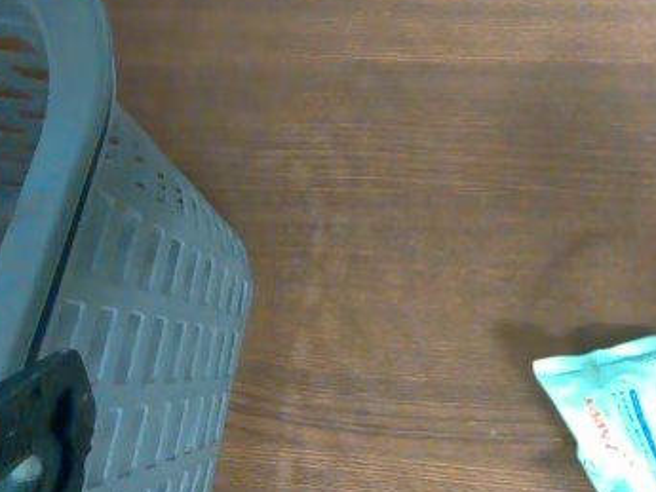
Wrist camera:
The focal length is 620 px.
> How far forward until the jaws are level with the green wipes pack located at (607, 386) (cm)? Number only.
19.8
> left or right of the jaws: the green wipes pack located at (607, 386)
right
